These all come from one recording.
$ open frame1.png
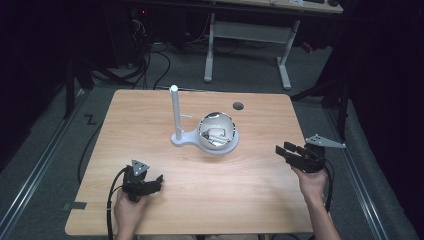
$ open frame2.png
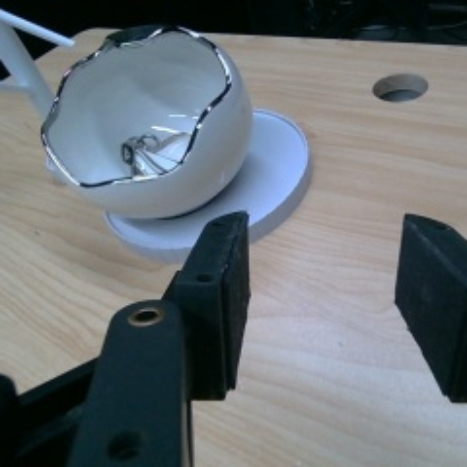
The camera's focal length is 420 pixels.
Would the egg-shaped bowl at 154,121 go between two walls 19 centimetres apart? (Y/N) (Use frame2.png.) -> Y
